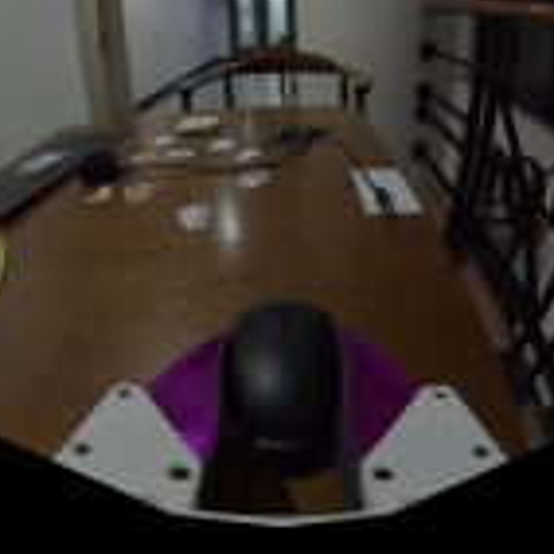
**Question:** Depth to the black computer mouse, please. Roughly is fine. Answer in a sentence.
**Answer:** I'd estimate 125 mm.

**Question:** Give a pixel on the brown wooden table, and its distance along the optical axis in mm.
**Answer:** x=197, y=271, 269 mm

**Question:** Can you see the dark laptop? Write 1 for yes and 0 for no.
**Answer:** 1

**Question:** Could you tell me how far apart the spot at pixel x=275, y=282 and the white sheet at x=388, y=185 really are? Roughly is fine. Tell me briefly.
**Answer:** 197 mm

